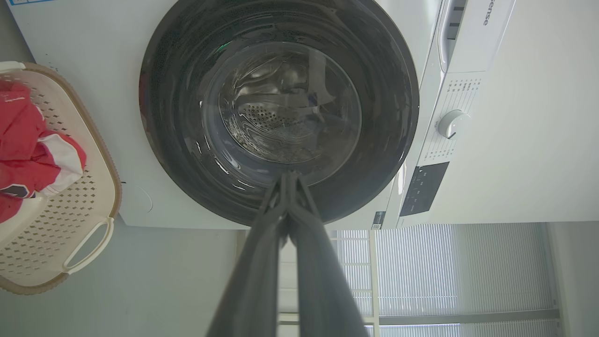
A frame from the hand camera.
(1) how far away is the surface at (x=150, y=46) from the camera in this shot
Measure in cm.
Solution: 34.8cm
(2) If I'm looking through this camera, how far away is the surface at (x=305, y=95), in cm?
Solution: 45.0cm
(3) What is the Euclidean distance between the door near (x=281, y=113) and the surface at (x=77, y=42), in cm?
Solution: 37.1cm
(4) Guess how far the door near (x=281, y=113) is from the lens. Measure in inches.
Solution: 18.8in
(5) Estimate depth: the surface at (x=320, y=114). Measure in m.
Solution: 0.465m
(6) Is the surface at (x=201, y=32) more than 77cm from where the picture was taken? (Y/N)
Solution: N
